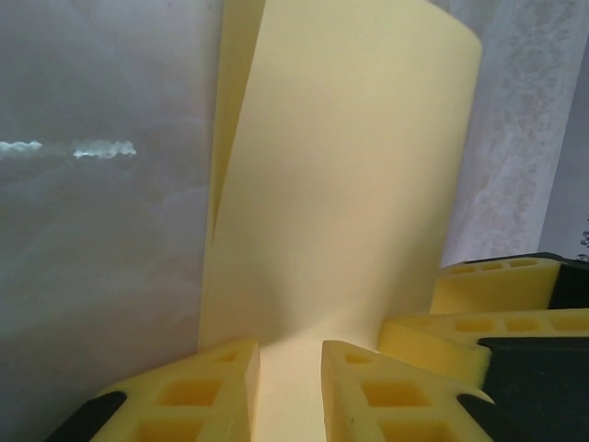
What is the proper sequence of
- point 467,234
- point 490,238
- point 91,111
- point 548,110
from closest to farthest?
1. point 91,111
2. point 467,234
3. point 490,238
4. point 548,110

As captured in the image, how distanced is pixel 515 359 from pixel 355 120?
0.244 feet

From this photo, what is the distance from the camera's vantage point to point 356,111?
10.7 centimetres

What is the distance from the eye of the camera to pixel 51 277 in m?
0.06

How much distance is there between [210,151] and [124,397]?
0.158ft

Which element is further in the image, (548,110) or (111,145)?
(548,110)

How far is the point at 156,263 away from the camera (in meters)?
0.07

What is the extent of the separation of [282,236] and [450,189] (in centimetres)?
10.4

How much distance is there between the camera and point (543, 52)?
264 mm

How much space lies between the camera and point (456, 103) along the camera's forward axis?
0.484 ft

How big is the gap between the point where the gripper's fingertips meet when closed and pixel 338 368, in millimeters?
23

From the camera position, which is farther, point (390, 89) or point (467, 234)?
point (467, 234)

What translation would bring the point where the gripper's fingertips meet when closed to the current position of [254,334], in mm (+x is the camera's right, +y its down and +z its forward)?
(-10, -5, 2)

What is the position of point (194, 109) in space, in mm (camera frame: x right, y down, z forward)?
(-18, -22, 70)

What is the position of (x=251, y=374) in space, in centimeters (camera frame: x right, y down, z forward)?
(-0.8, 3.3, 7.8)

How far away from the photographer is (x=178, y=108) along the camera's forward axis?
2.66 inches

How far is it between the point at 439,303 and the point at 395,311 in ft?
0.09

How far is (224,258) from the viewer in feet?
0.27

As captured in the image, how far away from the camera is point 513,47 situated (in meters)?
0.21

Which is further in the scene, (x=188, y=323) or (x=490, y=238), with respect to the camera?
(x=490, y=238)

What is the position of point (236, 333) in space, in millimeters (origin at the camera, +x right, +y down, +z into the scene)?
(-13, 28, 92)

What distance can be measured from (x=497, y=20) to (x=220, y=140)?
0.590 feet

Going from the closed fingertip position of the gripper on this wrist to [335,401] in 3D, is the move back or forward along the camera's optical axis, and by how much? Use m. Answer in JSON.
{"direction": "back", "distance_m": 0.022}

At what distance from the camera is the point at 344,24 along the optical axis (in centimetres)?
9.5

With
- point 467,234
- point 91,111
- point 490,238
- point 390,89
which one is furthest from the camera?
point 490,238

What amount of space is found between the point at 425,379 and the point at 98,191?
0.07 meters

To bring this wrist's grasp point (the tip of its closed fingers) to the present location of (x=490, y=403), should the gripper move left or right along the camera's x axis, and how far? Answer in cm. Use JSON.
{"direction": "right", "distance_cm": 3.3}
